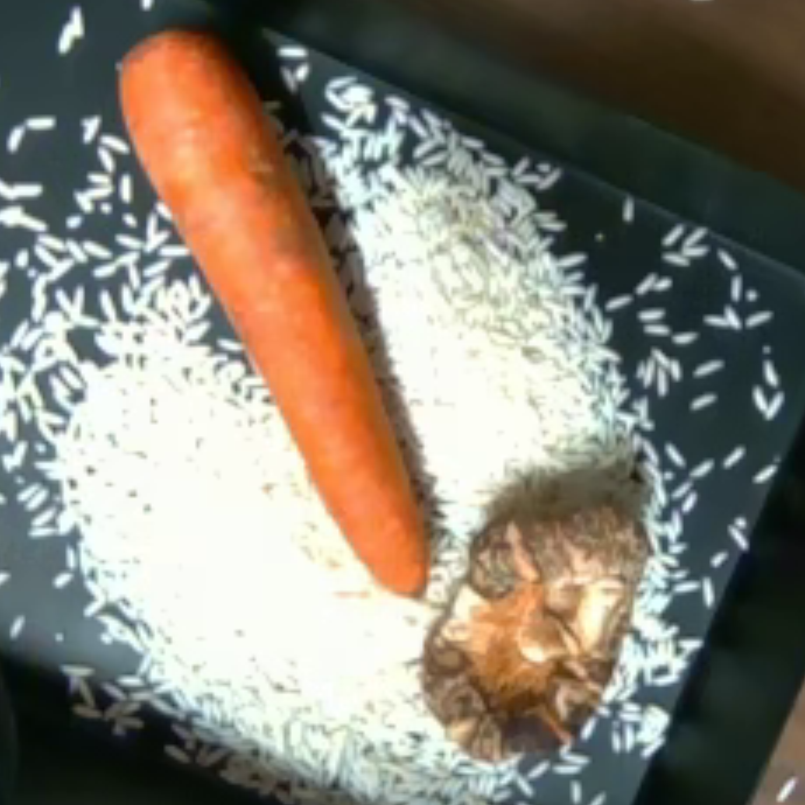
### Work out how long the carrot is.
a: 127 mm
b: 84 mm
a: 127 mm

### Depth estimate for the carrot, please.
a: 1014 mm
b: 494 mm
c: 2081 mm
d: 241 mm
d: 241 mm

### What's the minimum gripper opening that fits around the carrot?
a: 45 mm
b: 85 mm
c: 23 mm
c: 23 mm

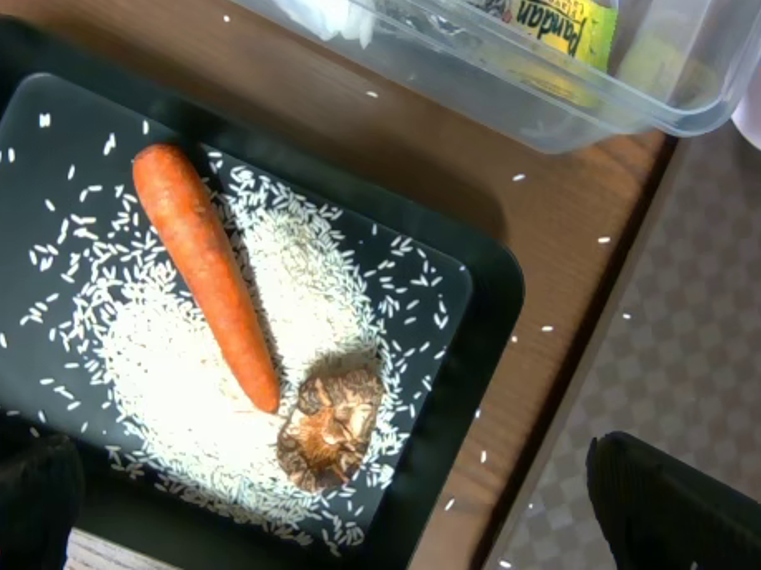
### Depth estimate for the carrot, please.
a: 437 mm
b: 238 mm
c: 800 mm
b: 238 mm

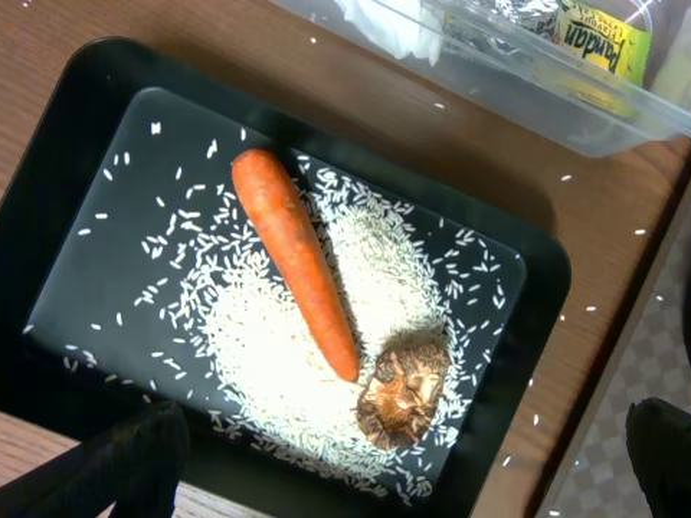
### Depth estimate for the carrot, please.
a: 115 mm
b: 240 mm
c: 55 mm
b: 240 mm

